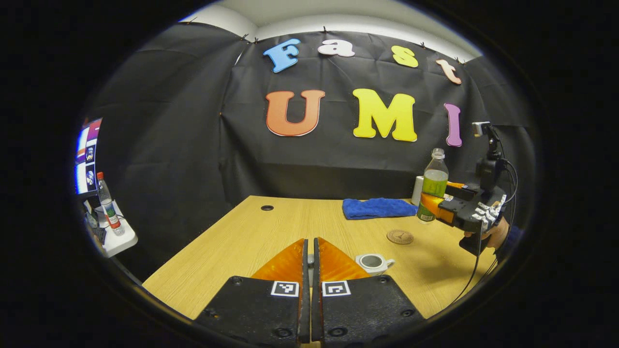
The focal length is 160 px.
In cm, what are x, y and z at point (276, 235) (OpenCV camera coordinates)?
(-9.0, 18.6, 40.4)

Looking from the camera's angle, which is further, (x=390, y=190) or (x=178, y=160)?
(x=390, y=190)

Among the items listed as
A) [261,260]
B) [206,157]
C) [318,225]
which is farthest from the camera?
[206,157]

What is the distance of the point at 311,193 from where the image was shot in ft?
2.396

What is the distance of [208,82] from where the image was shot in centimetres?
53.0

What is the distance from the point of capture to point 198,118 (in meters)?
0.559

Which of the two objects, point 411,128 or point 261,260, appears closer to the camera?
point 261,260

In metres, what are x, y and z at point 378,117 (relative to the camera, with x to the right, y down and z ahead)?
(0.331, -0.324, 0.626)

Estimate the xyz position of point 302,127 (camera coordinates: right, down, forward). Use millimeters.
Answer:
(-29, -268, 690)

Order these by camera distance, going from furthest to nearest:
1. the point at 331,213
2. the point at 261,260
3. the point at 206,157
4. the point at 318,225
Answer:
the point at 206,157, the point at 331,213, the point at 318,225, the point at 261,260

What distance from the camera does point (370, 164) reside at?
662mm

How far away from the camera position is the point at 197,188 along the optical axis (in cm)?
61.0

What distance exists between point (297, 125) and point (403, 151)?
52.9 cm

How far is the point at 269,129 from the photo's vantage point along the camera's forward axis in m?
0.709

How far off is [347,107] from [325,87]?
0.171m

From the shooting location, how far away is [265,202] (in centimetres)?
65.7

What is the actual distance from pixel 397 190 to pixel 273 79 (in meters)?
0.939

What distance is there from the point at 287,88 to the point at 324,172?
54.2 centimetres

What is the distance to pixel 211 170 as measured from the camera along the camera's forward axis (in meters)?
0.682

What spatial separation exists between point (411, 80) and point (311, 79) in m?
0.569

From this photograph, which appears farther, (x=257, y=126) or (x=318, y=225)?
(x=257, y=126)

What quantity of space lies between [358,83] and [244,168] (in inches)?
30.41

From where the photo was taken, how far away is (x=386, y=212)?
51.7 centimetres
